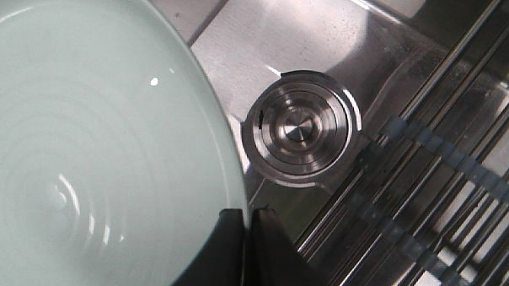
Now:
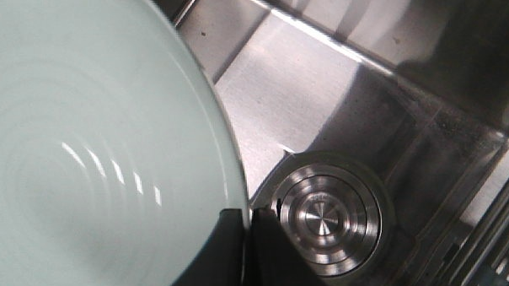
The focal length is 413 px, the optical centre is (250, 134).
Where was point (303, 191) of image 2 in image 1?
[283, 104]
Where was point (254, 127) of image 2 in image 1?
[244, 49]
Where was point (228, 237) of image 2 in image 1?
on the gripper
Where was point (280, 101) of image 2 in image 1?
[268, 27]
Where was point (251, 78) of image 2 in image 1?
[244, 6]
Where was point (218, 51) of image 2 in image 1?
out of view
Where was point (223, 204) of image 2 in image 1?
moved
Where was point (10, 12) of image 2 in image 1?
out of view
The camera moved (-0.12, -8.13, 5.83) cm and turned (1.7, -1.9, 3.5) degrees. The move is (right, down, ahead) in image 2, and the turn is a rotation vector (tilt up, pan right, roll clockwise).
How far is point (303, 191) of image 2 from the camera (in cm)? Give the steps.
In image 1: (283, 104)
Lens distortion: small
Without the rotation = (283, 104) rotated by (-1.7, 1.9, -3.5) degrees = (295, 114)
Disparity in y = 114 − 191 = -77 px
Pixels from centre = 114 − 134 = -20 px
Depth = (focal length × move down − pixels from centre × move ahead) ÷ disparity = (413 × (-8.13) − (-20) × 5.83) ÷ (-77) = (-3357.69 − (-116.6)) ÷ (-77) = -3241.09 ÷ (-77) = 42.1 cm
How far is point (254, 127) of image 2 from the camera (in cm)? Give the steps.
In image 1: (244, 49)
Lens distortion: small
Without the rotation = (244, 49) rotated by (-1.7, 1.9, -3.5) degrees = (253, 62)
Disparity in y = 62 − 127 = -65 px
Pixels from centre = 62 − 134 = -72 px
Depth = (focal length × move down − pixels from centre × move ahead) ÷ disparity = (413 × (-8.13) − (-72) × 5.83) ÷ (-65) = (-3357.69 − (-419.76)) ÷ (-65) = -2937.93 ÷ (-65) = 45.2 cm
